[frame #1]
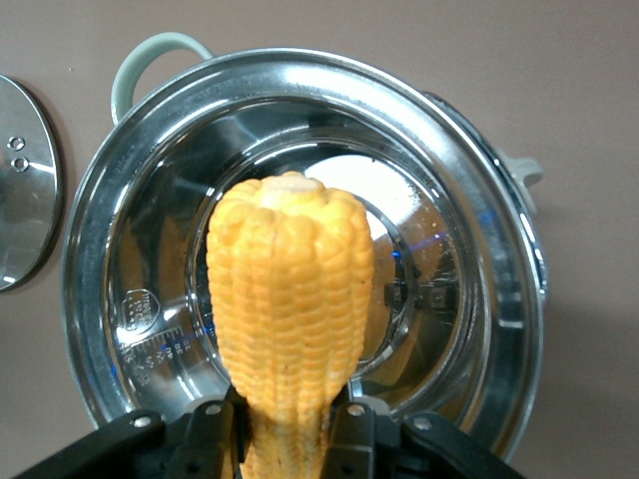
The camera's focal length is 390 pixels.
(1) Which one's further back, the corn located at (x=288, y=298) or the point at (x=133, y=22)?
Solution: the point at (x=133, y=22)
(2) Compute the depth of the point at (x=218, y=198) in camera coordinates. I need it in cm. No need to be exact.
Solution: 22 centimetres
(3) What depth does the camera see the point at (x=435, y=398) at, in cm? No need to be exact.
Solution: 19 centimetres
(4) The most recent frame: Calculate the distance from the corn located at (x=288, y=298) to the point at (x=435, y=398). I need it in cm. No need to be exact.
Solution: 13 centimetres
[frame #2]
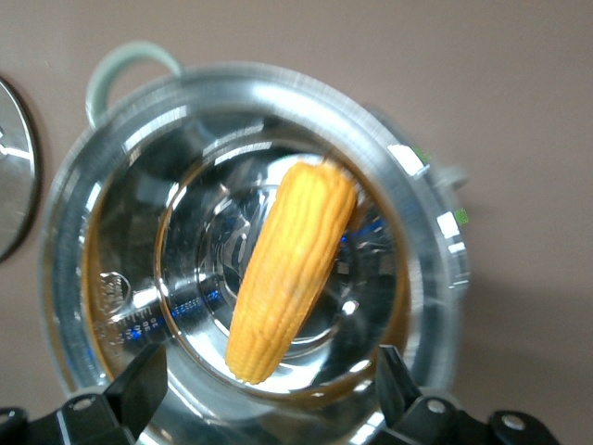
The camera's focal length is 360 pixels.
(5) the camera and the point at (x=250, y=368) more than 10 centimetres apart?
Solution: yes
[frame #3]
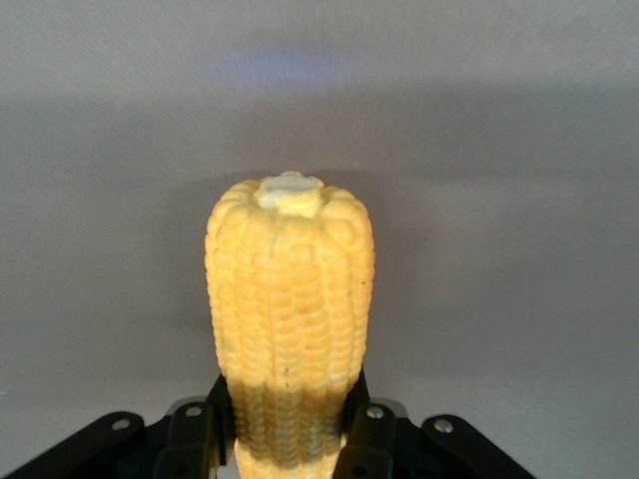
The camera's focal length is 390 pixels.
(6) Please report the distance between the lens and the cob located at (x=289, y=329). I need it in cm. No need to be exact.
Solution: 10 centimetres
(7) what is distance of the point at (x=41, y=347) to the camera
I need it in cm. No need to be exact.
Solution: 17 centimetres
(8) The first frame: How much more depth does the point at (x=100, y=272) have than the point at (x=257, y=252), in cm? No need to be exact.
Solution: 10 centimetres
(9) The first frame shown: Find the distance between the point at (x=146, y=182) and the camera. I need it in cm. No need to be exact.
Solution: 19 centimetres
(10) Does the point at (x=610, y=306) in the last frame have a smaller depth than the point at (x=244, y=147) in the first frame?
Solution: yes
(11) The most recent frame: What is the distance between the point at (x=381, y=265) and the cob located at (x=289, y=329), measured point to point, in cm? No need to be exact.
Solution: 6 centimetres
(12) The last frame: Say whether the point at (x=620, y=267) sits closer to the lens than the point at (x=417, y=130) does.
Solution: no
